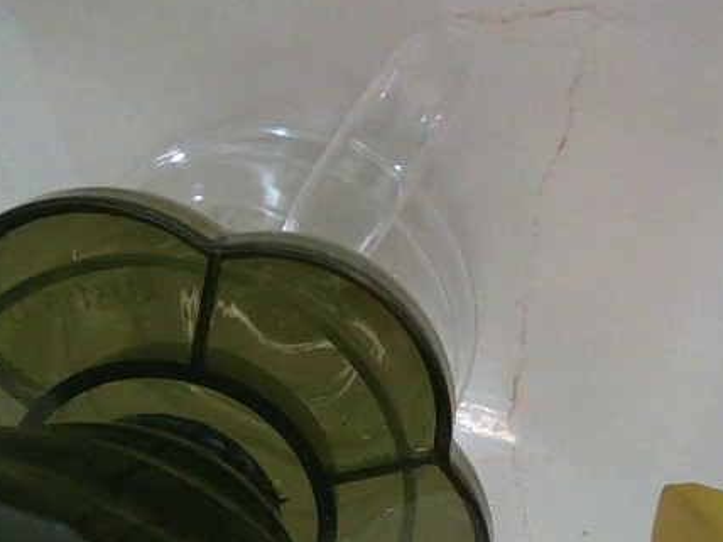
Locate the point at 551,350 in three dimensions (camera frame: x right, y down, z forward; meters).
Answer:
(0.057, 0.024, 0.195)

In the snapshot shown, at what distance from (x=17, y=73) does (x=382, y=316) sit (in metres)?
0.149

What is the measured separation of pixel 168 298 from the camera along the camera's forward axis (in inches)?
3.67

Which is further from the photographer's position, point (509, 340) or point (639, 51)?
point (509, 340)

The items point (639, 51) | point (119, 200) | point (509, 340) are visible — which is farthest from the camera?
point (509, 340)

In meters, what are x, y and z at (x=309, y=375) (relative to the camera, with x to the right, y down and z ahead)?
(-0.007, 0.015, 0.094)

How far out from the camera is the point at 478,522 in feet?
0.325

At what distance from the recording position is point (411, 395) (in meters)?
0.094

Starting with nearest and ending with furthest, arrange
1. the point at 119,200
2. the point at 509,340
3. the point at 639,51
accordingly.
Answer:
the point at 119,200, the point at 639,51, the point at 509,340

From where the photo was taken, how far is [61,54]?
186mm

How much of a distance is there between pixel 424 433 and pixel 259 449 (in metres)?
0.024

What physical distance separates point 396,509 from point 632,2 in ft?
0.472

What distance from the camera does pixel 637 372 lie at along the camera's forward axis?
19.4 centimetres

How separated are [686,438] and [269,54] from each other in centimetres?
16.8

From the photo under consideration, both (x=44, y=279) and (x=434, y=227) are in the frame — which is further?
(x=434, y=227)

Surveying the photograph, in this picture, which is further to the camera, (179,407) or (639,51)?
(639,51)

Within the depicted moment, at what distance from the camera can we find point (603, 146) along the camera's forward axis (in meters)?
0.179

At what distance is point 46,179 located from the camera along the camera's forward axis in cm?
19.5

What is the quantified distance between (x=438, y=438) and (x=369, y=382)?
13 millimetres

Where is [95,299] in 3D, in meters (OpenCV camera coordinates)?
(-0.037, 0.004, 0.095)

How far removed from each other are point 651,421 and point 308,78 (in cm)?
14.4

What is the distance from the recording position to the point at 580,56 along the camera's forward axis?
0.174 meters

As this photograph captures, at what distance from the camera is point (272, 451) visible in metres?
0.096
